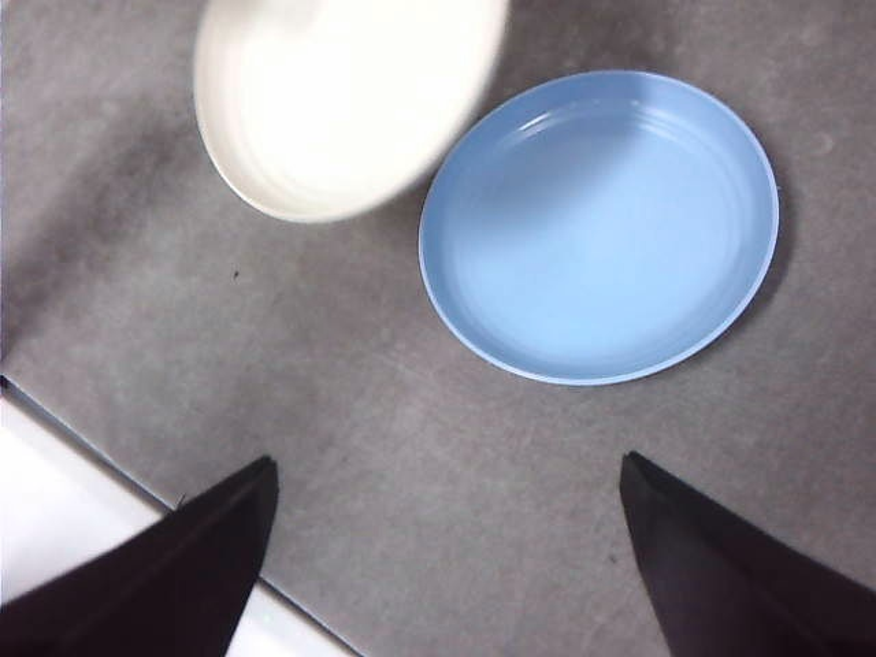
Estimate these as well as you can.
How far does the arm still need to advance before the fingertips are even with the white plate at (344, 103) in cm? 27.3 cm ahead.
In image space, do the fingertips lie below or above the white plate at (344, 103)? In the image, the fingertips are below the white plate at (344, 103).
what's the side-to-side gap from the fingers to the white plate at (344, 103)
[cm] Roughly 6.0 cm to the left.
